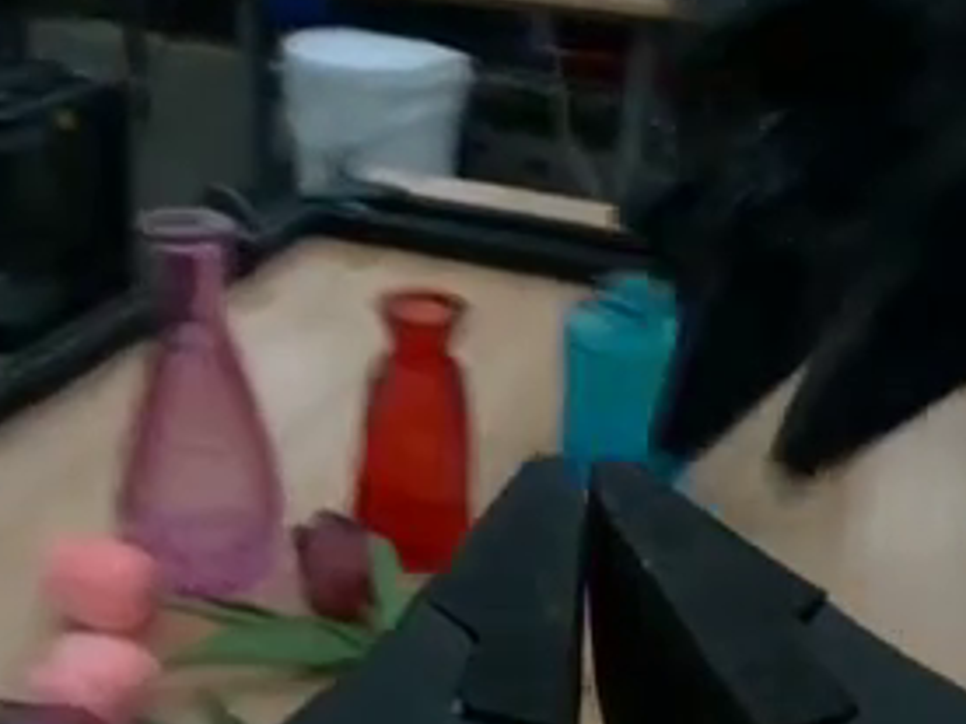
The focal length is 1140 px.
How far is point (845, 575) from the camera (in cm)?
48.3
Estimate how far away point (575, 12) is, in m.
2.649
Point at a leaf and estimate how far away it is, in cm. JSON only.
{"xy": [264, 641], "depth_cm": 41.4}
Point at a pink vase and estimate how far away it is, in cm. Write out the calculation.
Location: (204, 498)
Opposite edges: (201, 211), (201, 592)
Apparent size = 592 - 211 = 381 px
Actual size ≈ 14.9 cm
Depth = focal length × actual size / apparent size = 1140 × 14.9 / 381 = 44.6 cm
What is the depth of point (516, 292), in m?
0.750
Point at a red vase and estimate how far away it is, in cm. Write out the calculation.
Location: (414, 480)
Opposite edges: (413, 292), (413, 571)
Apparent size = 571 - 292 = 279 px
Actual size ≈ 11.6 cm
Depth = focal length × actual size / apparent size = 1140 × 11.6 / 279 = 47.4 cm
